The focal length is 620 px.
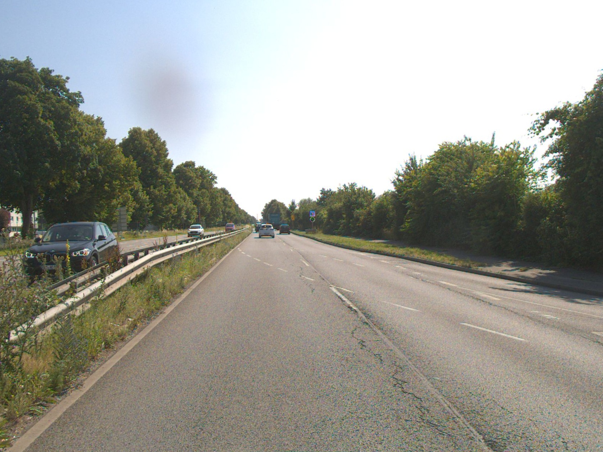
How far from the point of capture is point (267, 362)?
22.8ft

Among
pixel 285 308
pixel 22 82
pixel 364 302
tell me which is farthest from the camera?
pixel 22 82

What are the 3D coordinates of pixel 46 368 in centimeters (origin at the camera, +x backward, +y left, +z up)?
(-548, 227, -121)

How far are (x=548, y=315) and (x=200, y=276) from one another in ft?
31.2

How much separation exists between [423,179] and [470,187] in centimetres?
909

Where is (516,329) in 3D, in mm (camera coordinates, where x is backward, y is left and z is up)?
(-9937, -3371, -1545)

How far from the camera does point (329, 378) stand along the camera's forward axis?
6335 mm

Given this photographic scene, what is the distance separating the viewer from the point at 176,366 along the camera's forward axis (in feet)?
21.8

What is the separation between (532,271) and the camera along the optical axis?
843 inches

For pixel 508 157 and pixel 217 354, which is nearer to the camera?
pixel 217 354

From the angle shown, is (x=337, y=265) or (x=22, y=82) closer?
(x=337, y=265)

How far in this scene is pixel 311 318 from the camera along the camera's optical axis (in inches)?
406

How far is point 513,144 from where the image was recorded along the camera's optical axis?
28.3 metres

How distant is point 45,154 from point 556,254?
44.9 meters

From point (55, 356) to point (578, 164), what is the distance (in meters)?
20.2

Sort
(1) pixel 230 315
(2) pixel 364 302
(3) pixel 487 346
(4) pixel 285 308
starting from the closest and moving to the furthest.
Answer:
(3) pixel 487 346 < (1) pixel 230 315 < (4) pixel 285 308 < (2) pixel 364 302

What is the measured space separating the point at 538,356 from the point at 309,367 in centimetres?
299

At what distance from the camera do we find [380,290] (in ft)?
49.1

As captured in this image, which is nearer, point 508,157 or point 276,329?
point 276,329

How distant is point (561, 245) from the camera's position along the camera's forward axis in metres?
23.5

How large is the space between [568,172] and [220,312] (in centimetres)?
1606

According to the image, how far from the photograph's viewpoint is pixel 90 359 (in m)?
5.79

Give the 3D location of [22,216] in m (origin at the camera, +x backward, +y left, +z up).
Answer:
(-58.23, 26.40, 0.83)
